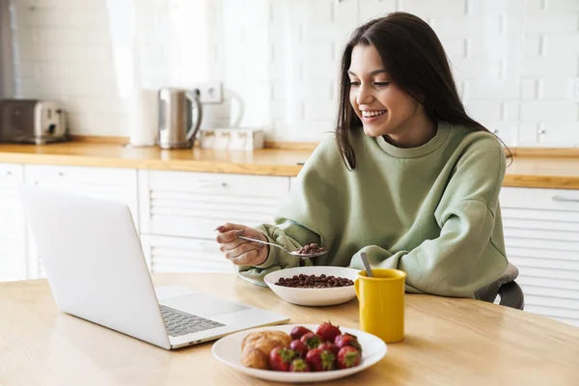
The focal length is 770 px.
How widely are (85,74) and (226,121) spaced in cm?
85

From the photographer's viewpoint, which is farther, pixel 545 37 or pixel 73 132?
pixel 73 132

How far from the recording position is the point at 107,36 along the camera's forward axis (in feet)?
12.9

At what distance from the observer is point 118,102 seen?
3947mm

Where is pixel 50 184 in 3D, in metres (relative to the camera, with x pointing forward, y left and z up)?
(3.40, 1.05, 0.04)

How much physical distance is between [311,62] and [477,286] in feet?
6.89

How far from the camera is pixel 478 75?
3.17 m

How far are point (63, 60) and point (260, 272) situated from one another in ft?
9.22

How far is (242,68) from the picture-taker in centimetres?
363

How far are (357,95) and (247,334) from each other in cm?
75

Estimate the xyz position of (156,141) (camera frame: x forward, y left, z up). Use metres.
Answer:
(3.73, 0.64, 0.25)

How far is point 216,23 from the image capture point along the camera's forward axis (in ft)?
12.0

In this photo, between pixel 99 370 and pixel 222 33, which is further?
pixel 222 33

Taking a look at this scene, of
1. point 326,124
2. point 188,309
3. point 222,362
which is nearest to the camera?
point 222,362

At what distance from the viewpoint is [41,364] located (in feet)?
3.72

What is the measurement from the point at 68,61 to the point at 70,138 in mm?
403

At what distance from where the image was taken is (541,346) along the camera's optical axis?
121 centimetres

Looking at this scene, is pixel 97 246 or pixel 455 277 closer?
pixel 97 246

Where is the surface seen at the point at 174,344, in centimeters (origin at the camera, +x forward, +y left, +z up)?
(118, 18, -23)

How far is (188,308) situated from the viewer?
141 cm

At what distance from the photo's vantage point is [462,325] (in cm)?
132

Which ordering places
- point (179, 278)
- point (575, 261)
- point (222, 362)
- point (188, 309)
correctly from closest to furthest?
point (222, 362)
point (188, 309)
point (179, 278)
point (575, 261)

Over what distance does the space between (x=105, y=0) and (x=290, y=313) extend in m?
2.92
